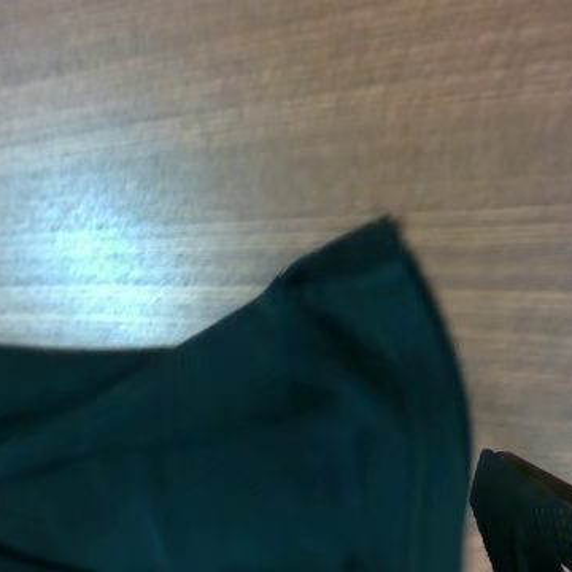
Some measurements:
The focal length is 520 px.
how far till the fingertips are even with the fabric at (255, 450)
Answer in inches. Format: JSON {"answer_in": 3.2}
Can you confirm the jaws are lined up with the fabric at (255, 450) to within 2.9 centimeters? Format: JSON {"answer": false}
